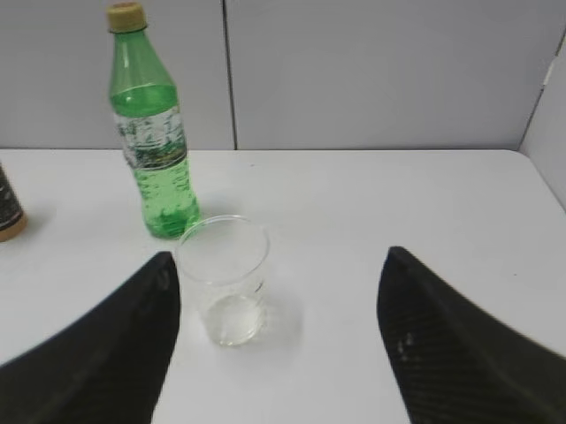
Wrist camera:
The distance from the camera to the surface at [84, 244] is 0.467 m.
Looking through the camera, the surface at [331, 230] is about 0.473 m away.
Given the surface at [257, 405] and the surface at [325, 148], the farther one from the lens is the surface at [325, 148].
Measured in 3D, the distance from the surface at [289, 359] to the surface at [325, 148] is 0.317 m.
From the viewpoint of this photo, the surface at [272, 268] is 0.435 m away.
